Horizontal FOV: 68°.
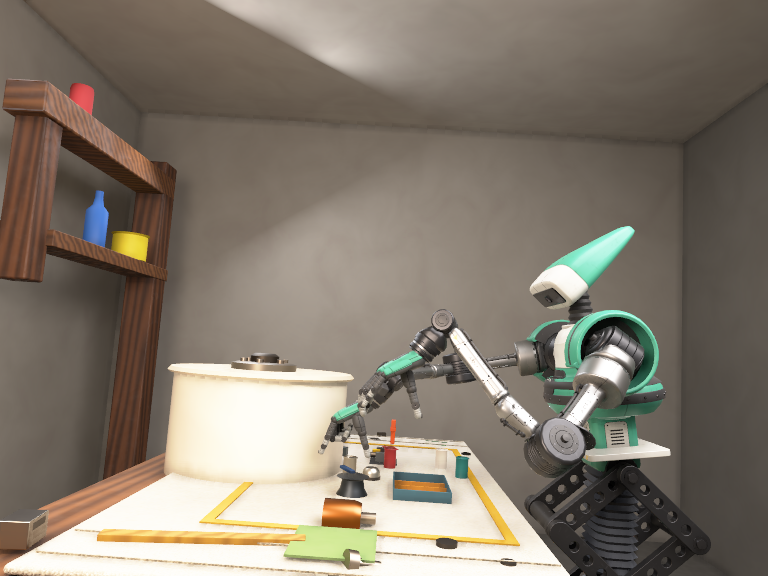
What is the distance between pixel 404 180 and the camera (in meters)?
4.014

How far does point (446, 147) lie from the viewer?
4.035 m

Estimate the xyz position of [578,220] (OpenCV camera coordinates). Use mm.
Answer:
(1347, -468, 3964)

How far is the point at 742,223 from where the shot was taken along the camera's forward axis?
3260 mm

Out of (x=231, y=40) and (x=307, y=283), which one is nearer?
(x=231, y=40)

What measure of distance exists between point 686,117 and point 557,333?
2.718 meters

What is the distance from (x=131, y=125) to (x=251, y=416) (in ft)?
10.646

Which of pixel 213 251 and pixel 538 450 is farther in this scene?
pixel 213 251

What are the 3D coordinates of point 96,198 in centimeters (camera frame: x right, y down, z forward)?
(-139.4, -43.4, 277.4)

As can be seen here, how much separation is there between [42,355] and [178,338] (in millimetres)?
913

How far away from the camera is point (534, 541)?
3.671ft

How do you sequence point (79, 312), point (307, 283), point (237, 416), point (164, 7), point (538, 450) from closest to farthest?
1. point (538, 450)
2. point (237, 416)
3. point (164, 7)
4. point (79, 312)
5. point (307, 283)

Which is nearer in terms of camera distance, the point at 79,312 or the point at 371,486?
the point at 371,486

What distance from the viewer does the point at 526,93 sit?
11.225 ft

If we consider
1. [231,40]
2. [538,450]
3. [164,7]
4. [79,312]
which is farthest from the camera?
[79,312]

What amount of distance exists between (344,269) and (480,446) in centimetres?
150.2

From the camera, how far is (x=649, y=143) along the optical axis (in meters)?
4.016

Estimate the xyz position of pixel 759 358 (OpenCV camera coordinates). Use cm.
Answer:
(199.0, 37.4, 303.3)

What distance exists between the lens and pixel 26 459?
3.045 m

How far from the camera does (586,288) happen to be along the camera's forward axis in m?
1.409

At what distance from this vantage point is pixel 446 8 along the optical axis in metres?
2.634

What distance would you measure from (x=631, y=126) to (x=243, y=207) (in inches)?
105.59

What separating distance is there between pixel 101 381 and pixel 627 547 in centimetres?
343.5
